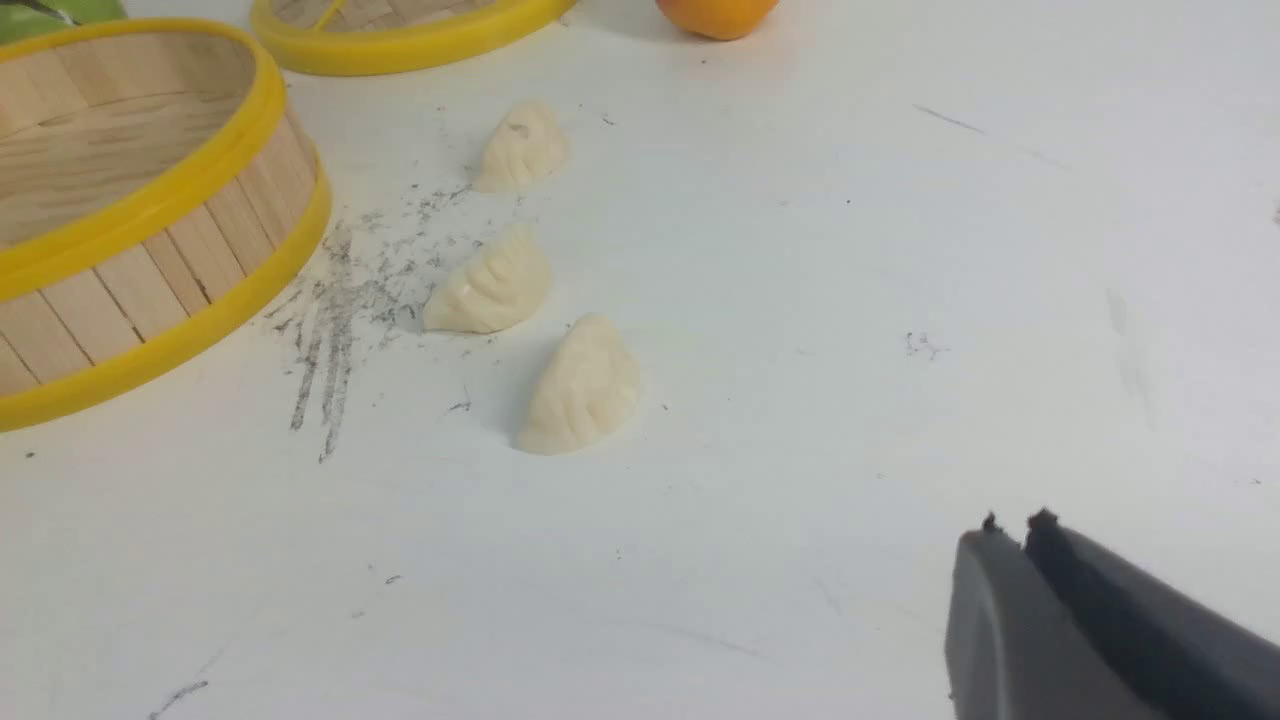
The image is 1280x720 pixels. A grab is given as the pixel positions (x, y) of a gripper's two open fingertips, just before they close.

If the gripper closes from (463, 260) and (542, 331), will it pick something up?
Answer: Yes

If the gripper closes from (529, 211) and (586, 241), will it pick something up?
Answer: No

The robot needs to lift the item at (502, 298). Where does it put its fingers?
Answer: [[461, 258], [542, 336]]

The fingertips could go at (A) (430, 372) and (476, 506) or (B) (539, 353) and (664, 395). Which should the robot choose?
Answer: B

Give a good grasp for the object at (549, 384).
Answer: [[559, 325], [624, 448]]

